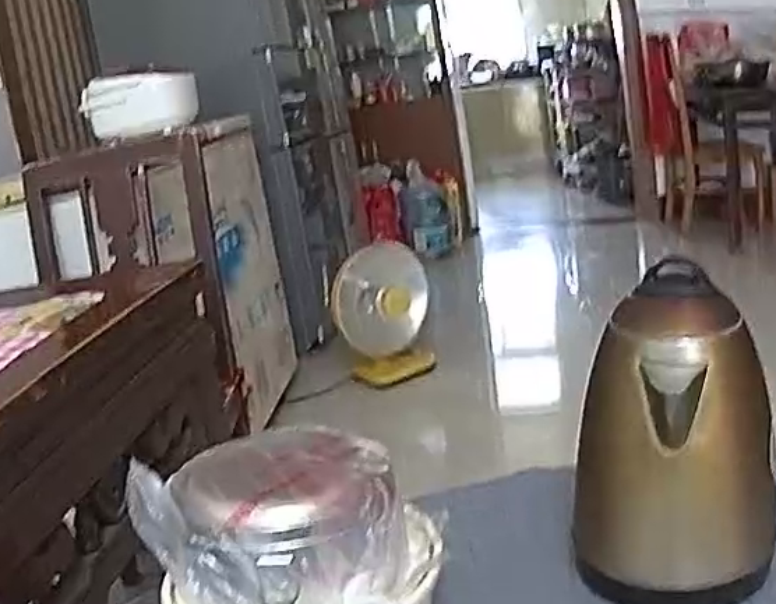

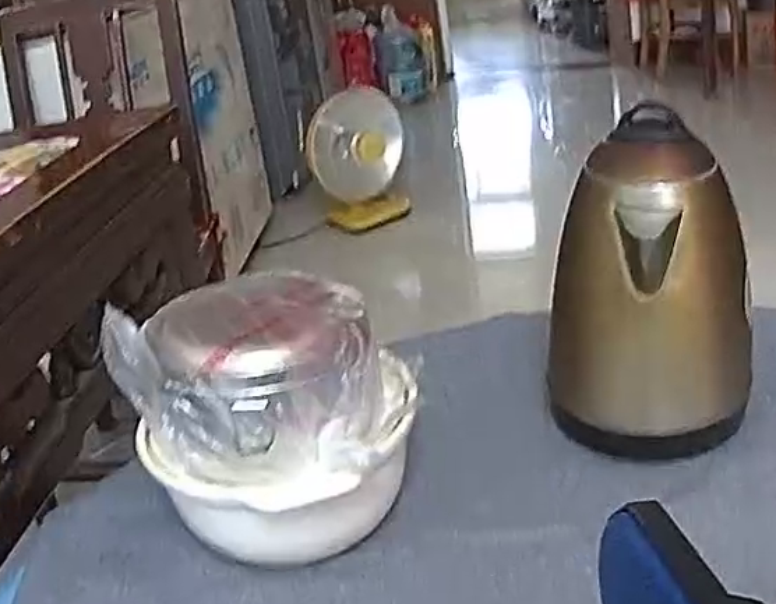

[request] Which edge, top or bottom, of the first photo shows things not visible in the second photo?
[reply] top
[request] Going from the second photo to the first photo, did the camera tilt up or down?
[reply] up
